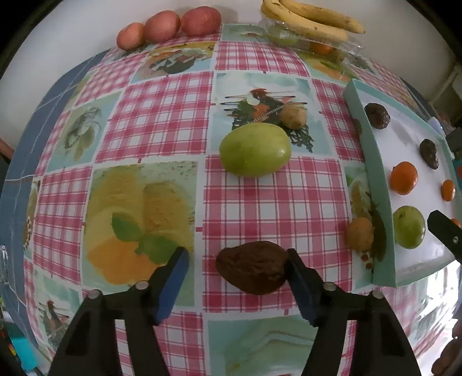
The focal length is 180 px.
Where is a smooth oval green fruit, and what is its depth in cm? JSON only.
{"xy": [255, 149], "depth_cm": 10.9}
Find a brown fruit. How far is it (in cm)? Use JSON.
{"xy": [254, 267], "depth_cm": 9.7}
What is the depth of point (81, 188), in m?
0.14
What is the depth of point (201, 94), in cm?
16.4
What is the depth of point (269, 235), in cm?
12.8
